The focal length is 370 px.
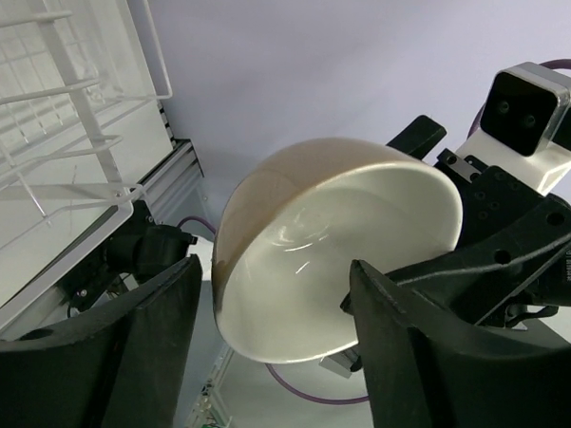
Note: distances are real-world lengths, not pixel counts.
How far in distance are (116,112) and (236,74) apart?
0.213 meters

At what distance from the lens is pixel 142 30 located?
0.654 m

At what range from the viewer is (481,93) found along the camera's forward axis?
574mm

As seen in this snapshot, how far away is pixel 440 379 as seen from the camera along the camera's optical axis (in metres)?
0.061

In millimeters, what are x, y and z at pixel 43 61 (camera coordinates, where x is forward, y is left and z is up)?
(474, 308, 194)

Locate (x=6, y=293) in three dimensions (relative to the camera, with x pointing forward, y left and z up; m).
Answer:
(0.442, 0.335, -0.096)

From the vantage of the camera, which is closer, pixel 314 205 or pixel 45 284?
pixel 314 205

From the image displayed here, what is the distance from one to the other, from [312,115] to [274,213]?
58.2 centimetres

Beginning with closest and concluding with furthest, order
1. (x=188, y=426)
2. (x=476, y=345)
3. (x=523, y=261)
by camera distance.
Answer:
1. (x=476, y=345)
2. (x=523, y=261)
3. (x=188, y=426)

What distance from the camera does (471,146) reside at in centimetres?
23.4

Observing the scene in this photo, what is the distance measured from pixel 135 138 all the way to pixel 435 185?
596mm

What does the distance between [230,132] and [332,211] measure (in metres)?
0.595

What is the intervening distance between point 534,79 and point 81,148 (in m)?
0.544

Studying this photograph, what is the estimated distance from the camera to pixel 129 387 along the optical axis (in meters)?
0.085

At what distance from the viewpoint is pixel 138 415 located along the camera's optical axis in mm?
90

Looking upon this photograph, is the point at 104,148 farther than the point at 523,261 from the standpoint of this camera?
Yes

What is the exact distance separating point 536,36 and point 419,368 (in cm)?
60.8

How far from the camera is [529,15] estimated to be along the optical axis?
49.6 centimetres

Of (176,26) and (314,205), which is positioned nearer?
(314,205)

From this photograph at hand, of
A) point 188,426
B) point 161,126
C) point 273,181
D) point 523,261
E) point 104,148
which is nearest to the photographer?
point 273,181

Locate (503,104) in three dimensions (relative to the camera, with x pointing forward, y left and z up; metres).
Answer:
(0.218, -0.129, 0.065)

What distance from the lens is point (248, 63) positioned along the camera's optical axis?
25.41 inches

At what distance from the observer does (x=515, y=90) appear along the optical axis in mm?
209
